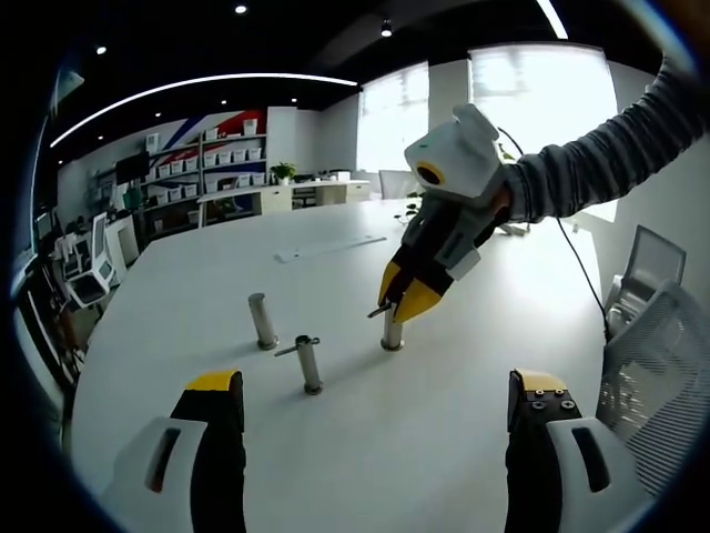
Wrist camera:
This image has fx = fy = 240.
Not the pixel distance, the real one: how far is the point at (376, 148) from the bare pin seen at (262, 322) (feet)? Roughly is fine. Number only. 14
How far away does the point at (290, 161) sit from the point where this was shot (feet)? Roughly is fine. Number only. 16
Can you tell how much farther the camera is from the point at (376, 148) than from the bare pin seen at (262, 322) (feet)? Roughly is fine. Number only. 12
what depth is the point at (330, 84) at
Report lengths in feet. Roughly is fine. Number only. 13
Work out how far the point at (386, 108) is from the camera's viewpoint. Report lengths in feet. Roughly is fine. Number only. 11
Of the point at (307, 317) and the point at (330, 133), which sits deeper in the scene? point at (330, 133)
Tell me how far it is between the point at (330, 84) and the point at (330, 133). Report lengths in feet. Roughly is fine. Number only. 4
